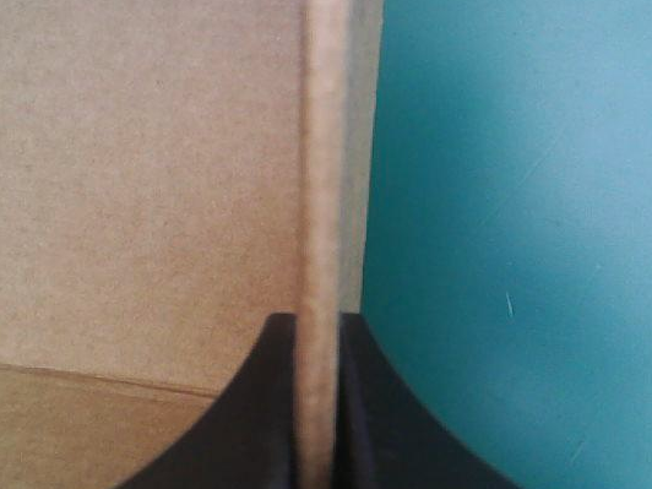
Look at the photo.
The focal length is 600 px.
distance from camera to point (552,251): 242 mm
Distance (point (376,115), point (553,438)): 147 mm
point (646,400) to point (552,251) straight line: 61 mm
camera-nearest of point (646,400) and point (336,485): Point (336,485)
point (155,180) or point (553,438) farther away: Point (553,438)
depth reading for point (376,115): 267 mm
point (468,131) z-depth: 253 mm
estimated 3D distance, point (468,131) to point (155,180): 138 mm
